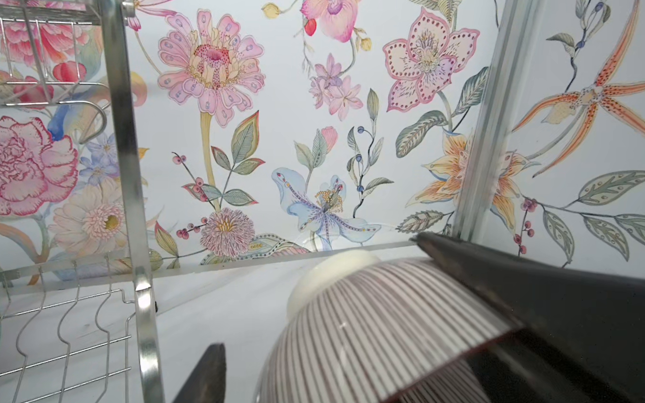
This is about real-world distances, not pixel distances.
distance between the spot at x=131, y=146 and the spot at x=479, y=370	7.8 in
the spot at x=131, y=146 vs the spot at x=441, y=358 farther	The spot at x=131, y=146
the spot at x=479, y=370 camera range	3.4 in
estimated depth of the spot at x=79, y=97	15.6 in
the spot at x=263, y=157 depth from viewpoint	20.6 in
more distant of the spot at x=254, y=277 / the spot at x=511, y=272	The spot at x=254, y=277
